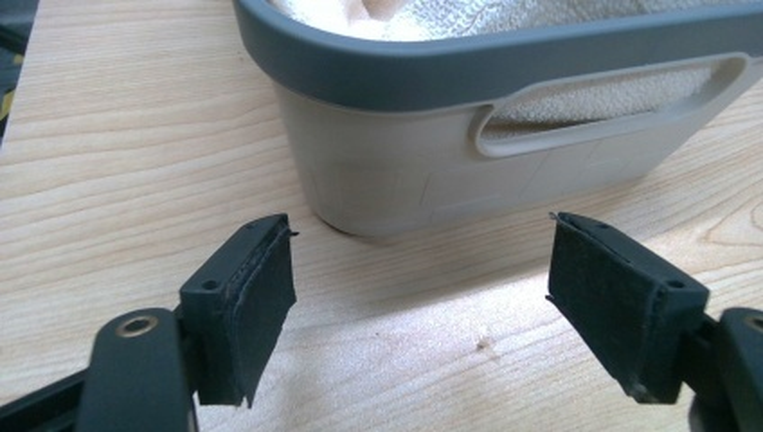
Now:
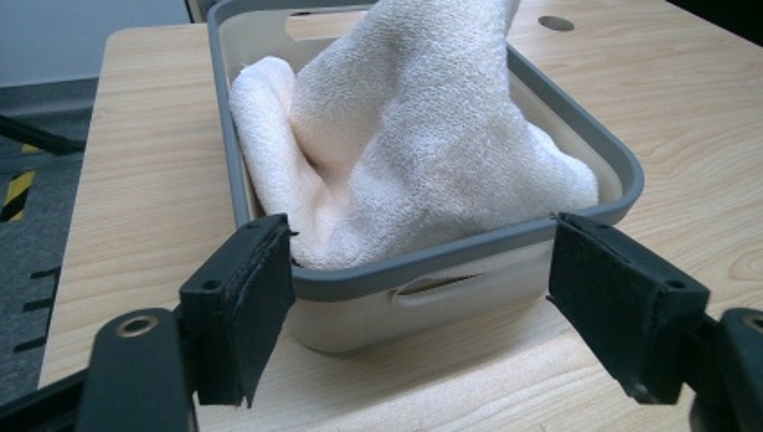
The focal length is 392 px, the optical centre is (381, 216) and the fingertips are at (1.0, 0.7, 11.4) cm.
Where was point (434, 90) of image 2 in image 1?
out of view
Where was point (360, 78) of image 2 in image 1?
out of view
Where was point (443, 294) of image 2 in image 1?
[544, 142]
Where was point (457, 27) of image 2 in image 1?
out of view
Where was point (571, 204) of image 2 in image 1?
out of view
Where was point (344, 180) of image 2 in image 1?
out of view
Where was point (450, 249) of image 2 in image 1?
[593, 30]
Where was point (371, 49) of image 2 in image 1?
out of view
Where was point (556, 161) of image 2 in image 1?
out of view
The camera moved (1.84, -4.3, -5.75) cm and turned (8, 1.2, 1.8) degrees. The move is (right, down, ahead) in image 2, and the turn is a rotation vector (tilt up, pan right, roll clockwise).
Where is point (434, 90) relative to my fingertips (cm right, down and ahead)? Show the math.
Same point in image 1: out of view, so can't triangulate
Depth by eye: about 14.3 cm
Right of the camera = (x - centre x) * depth / focal length = (434 - 381) * 14.3 / 392 = 1.9 cm
Down from the camera = (y - centre y) * depth / focal length = (90 - 216) * 14.3 / 392 = -4.6 cm
From the fingertips = (right, down, depth) - fingertips = (1.9, -4.6, 14.3) - (1.0, 0.7, 11.4) = (0.9, -5.3, 2.9) cm
Would closing now pinch that exact spot? no
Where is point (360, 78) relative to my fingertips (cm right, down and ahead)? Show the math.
Same point in image 1: out of view, so can't triangulate
Depth by eye: about 17.9 cm
Right of the camera = (x - centre x) * depth / focal length = (360 - 381) * 17.9 / 392 = -1.0 cm
Down from the camera = (y - centre y) * depth / focal length = (78 - 216) * 17.9 / 392 = -6.3 cm
From the fingertips = (right, down, depth) - fingertips = (-1.0, -6.3, 17.9) - (1.0, 0.7, 11.4) = (-2.0, -7.0, 6.5) cm
Would closing now pinch that exact spot? no
